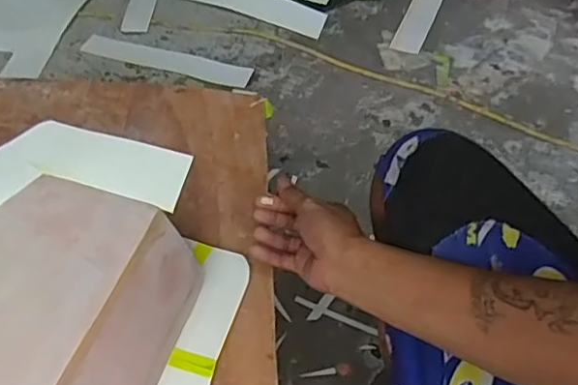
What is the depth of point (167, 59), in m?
1.184
